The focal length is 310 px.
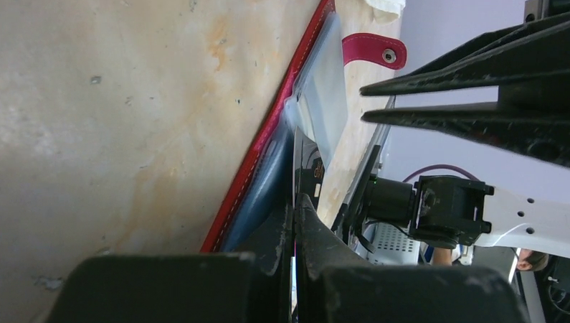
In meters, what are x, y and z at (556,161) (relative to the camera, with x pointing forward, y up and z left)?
(0.112, 0.000, -0.102)

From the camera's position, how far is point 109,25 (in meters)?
0.06

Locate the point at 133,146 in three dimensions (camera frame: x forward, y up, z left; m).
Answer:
(0.072, 0.004, 0.035)

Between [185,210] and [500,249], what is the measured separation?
113.8 centimetres

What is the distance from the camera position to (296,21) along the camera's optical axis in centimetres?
13.9

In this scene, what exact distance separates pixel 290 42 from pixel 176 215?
0.292 feet

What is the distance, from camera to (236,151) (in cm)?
11.4

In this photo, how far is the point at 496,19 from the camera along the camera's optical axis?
51.9 centimetres

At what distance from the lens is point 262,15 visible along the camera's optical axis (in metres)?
0.11

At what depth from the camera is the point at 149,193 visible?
8.0cm

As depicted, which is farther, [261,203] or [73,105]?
[261,203]

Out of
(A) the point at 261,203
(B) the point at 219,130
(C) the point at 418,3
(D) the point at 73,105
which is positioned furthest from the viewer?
(C) the point at 418,3

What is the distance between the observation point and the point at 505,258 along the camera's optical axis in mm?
933

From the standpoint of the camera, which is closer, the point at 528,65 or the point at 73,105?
the point at 73,105

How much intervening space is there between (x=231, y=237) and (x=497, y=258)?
3.681ft

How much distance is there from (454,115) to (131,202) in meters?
0.13

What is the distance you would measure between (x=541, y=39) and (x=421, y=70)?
5.6 centimetres

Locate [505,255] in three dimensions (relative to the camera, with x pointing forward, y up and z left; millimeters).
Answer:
(930, -290, -684)

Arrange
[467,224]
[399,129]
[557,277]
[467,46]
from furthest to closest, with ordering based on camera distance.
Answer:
[557,277] → [399,129] → [467,224] → [467,46]

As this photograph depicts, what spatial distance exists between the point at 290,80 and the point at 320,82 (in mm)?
31

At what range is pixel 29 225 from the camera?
0.06 metres

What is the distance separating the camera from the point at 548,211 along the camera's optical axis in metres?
0.33
